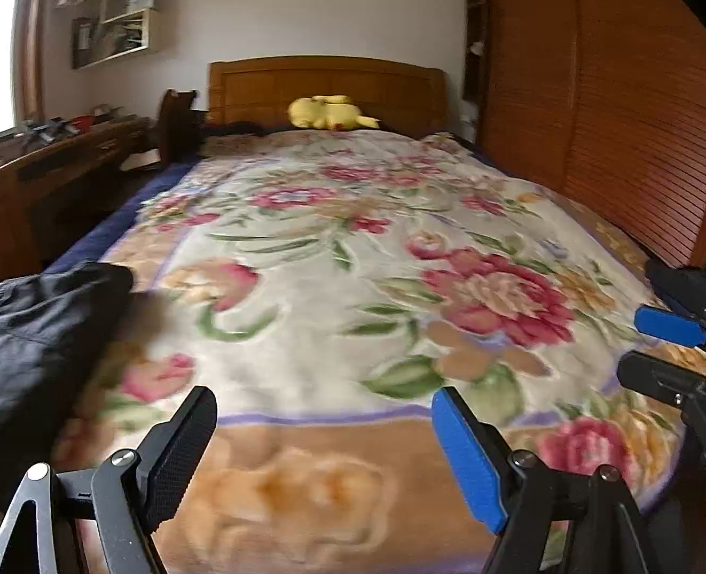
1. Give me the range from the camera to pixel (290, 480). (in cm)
20.3 centimetres.
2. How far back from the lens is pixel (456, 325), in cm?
40.8 centimetres.
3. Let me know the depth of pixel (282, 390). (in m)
0.290 metres.
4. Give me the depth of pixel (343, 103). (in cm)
157.8 centimetres.
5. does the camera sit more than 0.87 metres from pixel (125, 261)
No.
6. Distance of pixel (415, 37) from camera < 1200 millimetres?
No.
